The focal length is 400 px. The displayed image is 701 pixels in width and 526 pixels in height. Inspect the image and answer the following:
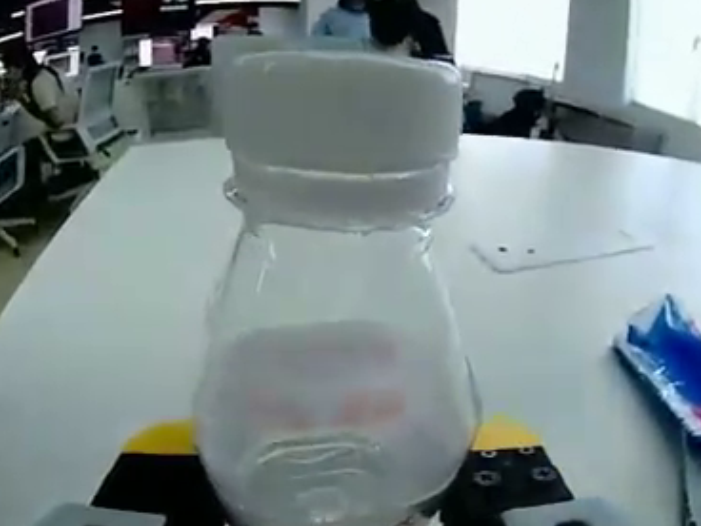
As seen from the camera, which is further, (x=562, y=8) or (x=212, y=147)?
(x=562, y=8)

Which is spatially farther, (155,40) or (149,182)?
(155,40)

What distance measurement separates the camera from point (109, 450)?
168 millimetres

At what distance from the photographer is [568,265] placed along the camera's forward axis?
14.83 inches

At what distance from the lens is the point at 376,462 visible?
68 mm

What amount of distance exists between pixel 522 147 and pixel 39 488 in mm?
1036

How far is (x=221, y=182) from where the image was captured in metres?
0.545

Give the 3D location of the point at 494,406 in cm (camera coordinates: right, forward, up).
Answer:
(8.6, 21.8, -8.5)

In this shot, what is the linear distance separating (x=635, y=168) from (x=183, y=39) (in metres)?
3.003

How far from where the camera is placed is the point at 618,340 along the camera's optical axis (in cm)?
25.6

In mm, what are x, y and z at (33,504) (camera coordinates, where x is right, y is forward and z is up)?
(-152, 125, -123)

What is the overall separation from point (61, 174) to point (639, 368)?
118.05 inches

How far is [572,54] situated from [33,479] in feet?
11.159

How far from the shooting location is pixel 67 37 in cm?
207.3

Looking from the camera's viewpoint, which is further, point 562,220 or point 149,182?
point 149,182

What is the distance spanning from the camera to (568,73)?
2.518 m

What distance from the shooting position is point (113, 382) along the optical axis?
0.210 metres
